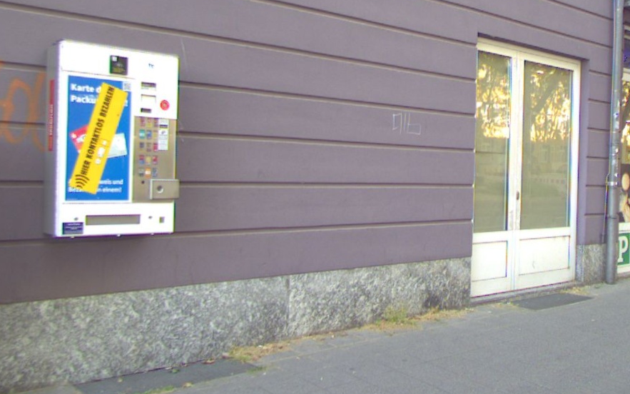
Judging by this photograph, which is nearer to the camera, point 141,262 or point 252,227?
point 141,262

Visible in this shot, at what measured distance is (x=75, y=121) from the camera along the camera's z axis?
3.99 meters

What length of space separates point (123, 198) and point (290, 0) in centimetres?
189

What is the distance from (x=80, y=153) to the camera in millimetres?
4019

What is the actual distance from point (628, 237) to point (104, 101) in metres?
6.69

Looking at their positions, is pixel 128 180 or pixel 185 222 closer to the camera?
pixel 128 180

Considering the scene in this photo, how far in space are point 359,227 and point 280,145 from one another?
0.95m

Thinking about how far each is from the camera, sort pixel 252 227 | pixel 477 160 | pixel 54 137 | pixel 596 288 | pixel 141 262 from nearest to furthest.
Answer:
1. pixel 54 137
2. pixel 141 262
3. pixel 252 227
4. pixel 477 160
5. pixel 596 288

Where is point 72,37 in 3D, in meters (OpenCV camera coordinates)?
(-1.38, -0.88, 4.22)

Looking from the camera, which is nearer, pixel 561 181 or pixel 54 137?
pixel 54 137

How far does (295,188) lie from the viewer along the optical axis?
17.1 feet

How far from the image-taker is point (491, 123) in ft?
22.3

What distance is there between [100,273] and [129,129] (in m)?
0.85

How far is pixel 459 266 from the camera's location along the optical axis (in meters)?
6.34

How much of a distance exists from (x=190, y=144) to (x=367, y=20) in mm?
1815

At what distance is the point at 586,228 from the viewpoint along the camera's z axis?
7.67 metres

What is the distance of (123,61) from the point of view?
13.3ft

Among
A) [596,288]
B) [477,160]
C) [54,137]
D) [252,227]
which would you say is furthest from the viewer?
[596,288]

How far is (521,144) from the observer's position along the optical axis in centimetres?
701

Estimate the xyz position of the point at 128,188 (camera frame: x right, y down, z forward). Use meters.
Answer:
(-1.05, -0.05, 4.18)

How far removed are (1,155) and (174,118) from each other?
3.05ft

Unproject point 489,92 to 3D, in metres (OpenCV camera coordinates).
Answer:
(1.70, -0.98, 6.71)

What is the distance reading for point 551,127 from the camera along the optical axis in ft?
24.2
